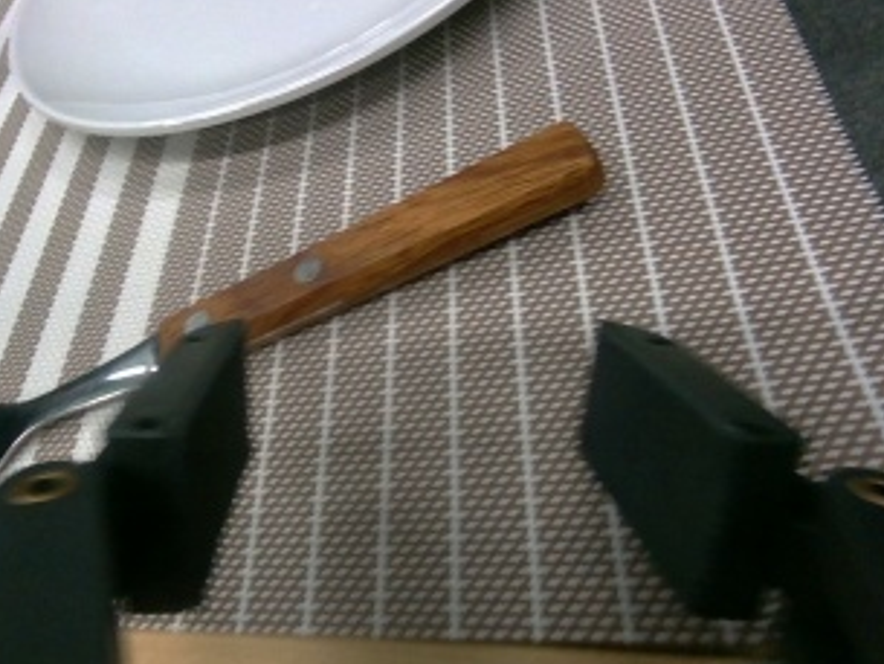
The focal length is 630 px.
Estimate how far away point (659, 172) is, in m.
0.128
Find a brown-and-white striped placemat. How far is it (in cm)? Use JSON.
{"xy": [427, 526], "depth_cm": 10.8}
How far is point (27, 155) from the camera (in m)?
0.213
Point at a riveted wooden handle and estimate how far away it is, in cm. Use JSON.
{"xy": [543, 175], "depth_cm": 12.4}
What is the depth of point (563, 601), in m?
0.096
